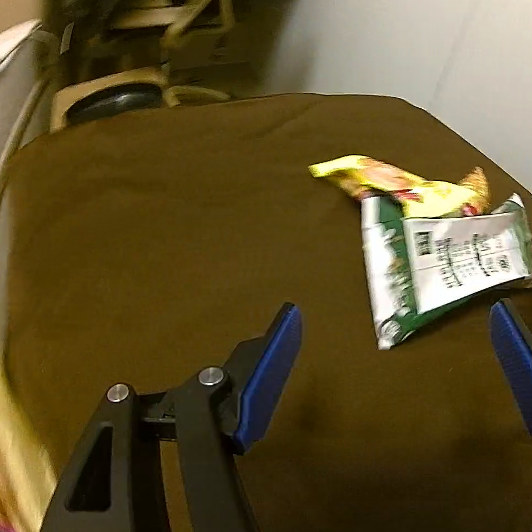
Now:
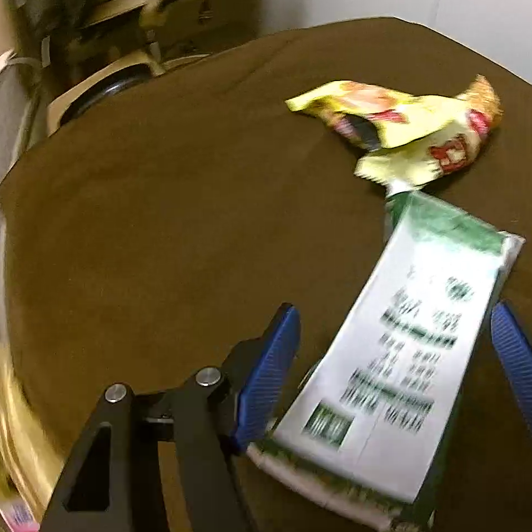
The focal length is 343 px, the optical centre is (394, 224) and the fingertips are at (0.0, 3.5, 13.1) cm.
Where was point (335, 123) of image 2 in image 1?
[359, 194]
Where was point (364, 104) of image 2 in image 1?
[383, 181]
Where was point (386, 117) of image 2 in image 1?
[404, 195]
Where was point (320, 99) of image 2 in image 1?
[343, 170]
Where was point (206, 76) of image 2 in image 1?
[231, 119]
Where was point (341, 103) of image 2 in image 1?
[365, 176]
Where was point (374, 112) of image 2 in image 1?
[393, 189]
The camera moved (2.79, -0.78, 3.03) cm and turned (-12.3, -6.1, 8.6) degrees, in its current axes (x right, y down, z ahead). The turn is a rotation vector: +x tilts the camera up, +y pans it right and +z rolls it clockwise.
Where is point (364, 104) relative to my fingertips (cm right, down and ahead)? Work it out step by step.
Same point in image 1: (383, 181)
Lens distortion: small
Without the rotation = (383, 181) rotated by (12.3, 6.1, -8.6) degrees = (408, 102)
Disparity in x = 408 - 364 = 44 px
Pixels from centre = 408 - 394 = 14 px
Depth = (focal length × move right - pixels from centre × move ahead) / disparity = (343 × 2.79 - 14 × 3.03) / 44 = (956.97 - 42.42) / 44 = 914.55 / 44 = 20.8 cm
Right of the camera ≈ -1.9 cm
Down from the camera ≈ -7.6 cm
From the fingertips = (right, down, depth) - fingertips = (-1.9, -7.6, 20.8) - (0.0, 3.5, 13.1) = (-1.9, -11.1, 7.7) cm
Between the fingers? no
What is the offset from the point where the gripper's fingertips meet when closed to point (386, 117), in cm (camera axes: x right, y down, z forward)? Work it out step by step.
Same point in image 1: (404, 195)
Lens distortion: small
Without the rotation = (404, 195) rotated by (12.3, 6.1, -8.6) degrees = (432, 114)
Disparity in x = 432 - 386 = 46 px
Pixels from centre = 432 - 394 = 38 px
Depth = (focal length × move right - pixels from centre × move ahead) / disparity = (343 × 2.79 - 38 × 3.03) / 46 = (956.97 - 115.14) / 46 = 841.83 / 46 = 18.3 cm
Right of the camera ≈ -0.5 cm
Down from the camera ≈ -5.9 cm
From the fingertips = (right, down, depth) - fingertips = (-0.5, -5.9, 18.3) - (0.0, 3.5, 13.1) = (-0.5, -9.4, 5.2) cm
Between the fingers? no
